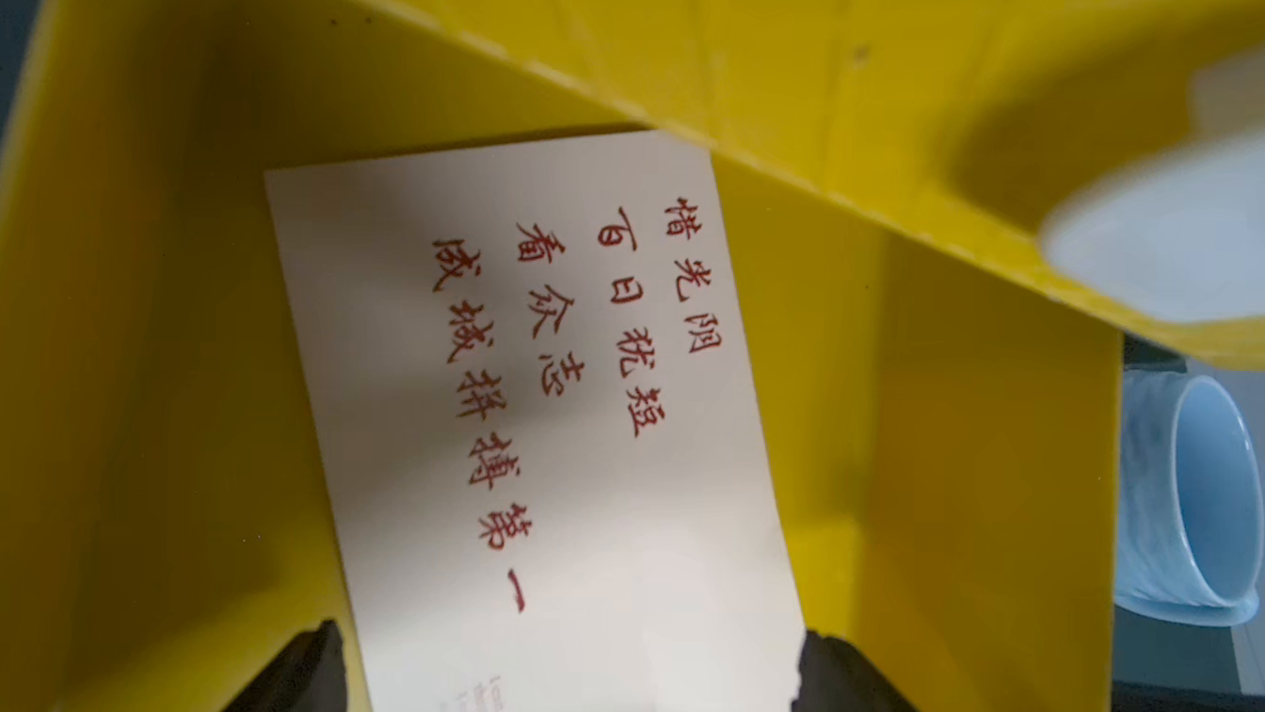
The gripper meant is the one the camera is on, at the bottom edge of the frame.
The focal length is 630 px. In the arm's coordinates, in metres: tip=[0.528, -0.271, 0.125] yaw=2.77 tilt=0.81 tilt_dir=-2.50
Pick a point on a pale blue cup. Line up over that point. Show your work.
Pale blue cup: at (1207, 582)
Where the gripper would land: (493, 624)
Offset right in the image ~ 0.324 m
Offset up in the image ~ -0.024 m, ignoring height (the point only appears above the landing spot because of the viewpoint)
Image right, in the arm's axes = (cos(yaw), sin(yaw)) = (cos(2.77), sin(2.77)) = (-0.932, 0.363)
Image up, in the arm's axes = (-sin(yaw), cos(yaw)) = (-0.363, -0.932)
Move = offset right * image right + offset up * image up = 0.324 * (-0.932, 0.363) + (-0.024) * (-0.363, -0.932) = (-0.293, 0.140) m
New position = tip + move = (0.528, -0.271) + (-0.293, 0.140) = (0.235, -0.131) m
Length of the move = sqrt((-0.293)**2 + 0.140**2) = 0.325 m
Lined up to begin with (within 0.02 m)? 0.325 >= 0.02, so no
